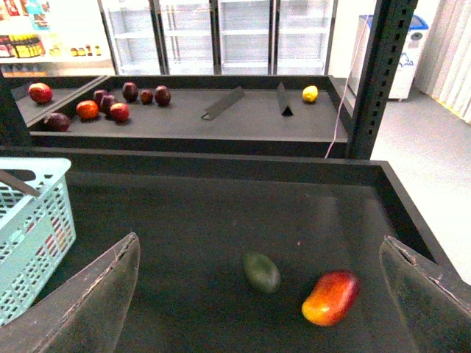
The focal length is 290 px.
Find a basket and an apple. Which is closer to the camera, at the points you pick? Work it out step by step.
Basket: pixel (37, 224), depth ≈ 50.1 cm
Apple: pixel (40, 92), depth ≈ 142.8 cm
Compare the depths: 50.1 < 142.8
Closer to the camera: basket
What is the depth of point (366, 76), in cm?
69.9
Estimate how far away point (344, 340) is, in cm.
45.5
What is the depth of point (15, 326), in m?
0.065
